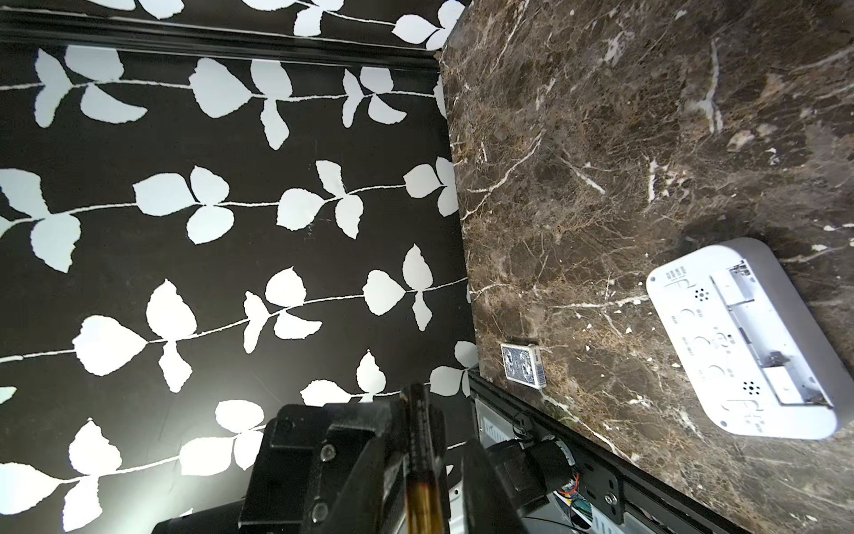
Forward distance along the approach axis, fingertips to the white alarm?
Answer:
100 millimetres.
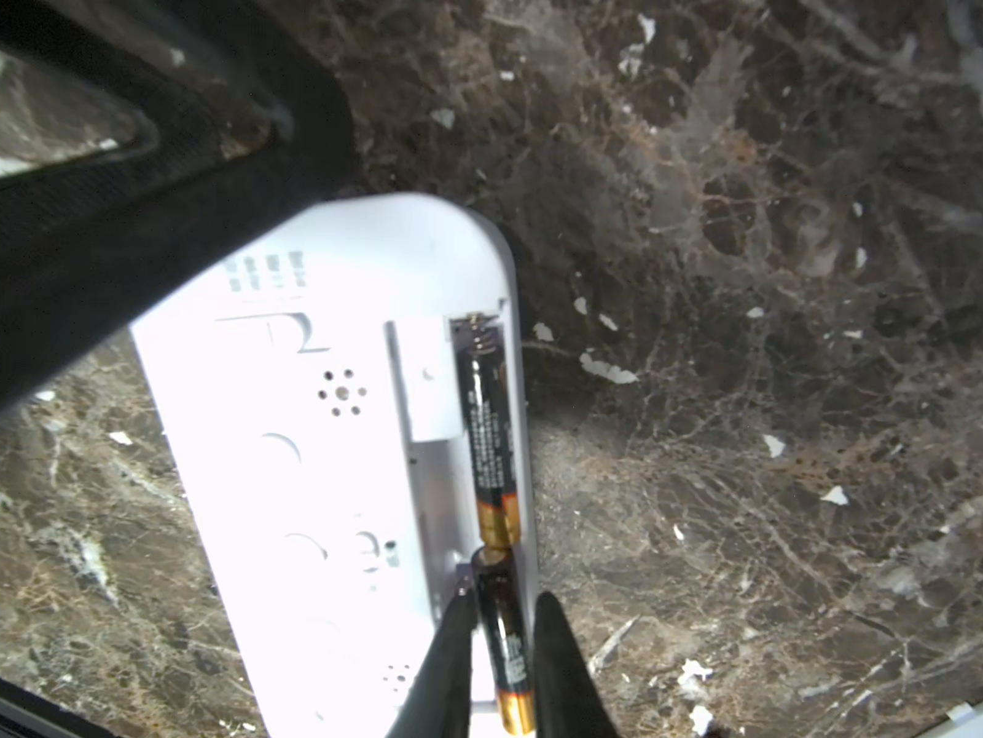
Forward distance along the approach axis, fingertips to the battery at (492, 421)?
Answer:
10 millimetres.
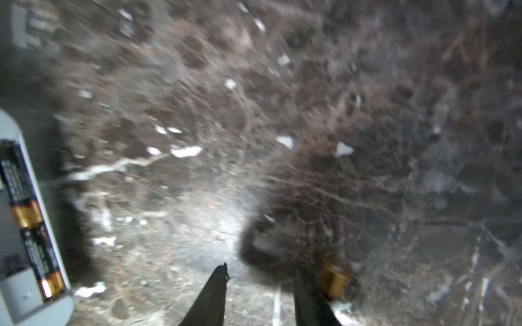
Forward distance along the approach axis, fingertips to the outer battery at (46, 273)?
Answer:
7 millimetres.
